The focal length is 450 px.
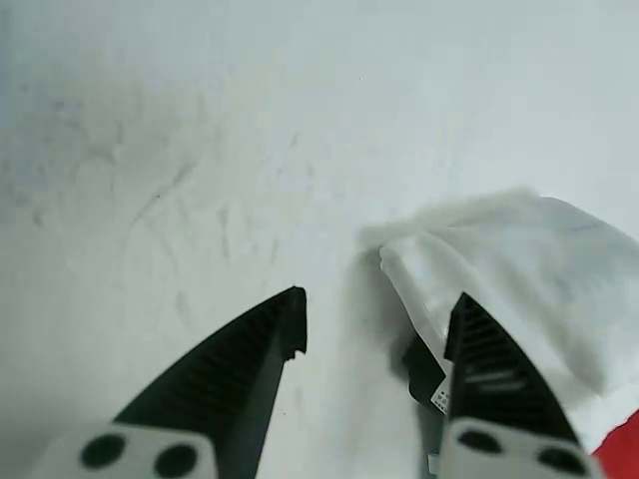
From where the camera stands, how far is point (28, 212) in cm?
28.5

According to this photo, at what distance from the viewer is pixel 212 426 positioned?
0.08 metres

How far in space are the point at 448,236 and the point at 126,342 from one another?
218 mm

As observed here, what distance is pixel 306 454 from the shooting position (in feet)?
0.97

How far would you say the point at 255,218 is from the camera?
0.30 metres

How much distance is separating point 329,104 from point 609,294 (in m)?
0.21

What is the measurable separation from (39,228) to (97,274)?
0.05 metres

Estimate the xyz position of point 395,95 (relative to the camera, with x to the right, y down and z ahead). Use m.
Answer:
(0.048, -0.104, 0.324)

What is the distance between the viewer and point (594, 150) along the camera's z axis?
1.120 ft

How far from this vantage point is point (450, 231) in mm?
302

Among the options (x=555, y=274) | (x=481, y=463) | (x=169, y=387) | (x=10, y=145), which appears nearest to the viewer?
(x=481, y=463)

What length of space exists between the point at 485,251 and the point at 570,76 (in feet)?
0.58

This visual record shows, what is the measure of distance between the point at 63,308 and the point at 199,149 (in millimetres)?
132

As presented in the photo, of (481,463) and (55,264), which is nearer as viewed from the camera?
(481,463)

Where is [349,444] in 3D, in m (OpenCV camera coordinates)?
(0.013, 0.135, 0.299)

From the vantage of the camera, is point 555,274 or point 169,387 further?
point 555,274

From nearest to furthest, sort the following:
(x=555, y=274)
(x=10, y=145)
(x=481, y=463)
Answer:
(x=481, y=463)
(x=555, y=274)
(x=10, y=145)

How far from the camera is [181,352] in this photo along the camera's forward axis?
0.951 feet

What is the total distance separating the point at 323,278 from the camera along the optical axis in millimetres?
306

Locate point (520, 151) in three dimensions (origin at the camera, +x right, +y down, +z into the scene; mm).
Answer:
(141, -65, 333)

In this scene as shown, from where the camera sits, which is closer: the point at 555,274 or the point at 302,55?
the point at 555,274

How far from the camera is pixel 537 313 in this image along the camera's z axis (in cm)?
24.2

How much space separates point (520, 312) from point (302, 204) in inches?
5.99
